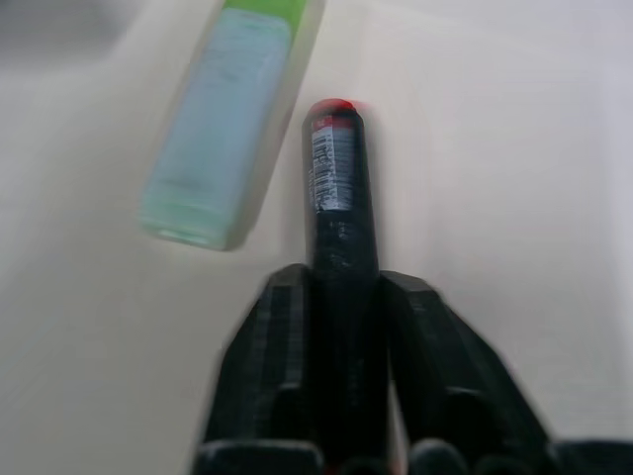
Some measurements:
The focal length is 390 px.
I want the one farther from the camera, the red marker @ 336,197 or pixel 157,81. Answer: Pixel 157,81.
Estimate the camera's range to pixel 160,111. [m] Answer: The camera is 0.125 meters from pixel 160,111.
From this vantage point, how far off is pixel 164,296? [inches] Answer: Estimated at 4.1 inches.
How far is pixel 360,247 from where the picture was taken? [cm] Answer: That's 9.3 centimeters.
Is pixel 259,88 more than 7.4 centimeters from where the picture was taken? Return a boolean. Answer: true
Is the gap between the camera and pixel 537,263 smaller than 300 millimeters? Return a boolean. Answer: true
